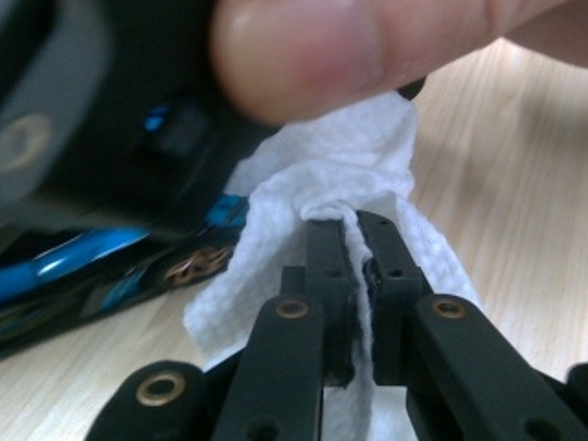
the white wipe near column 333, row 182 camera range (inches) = 3.3
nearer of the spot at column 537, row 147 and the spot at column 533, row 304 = spot at column 533, row 304
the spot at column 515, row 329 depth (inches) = 4.6
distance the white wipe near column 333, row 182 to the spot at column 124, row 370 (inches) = 2.6
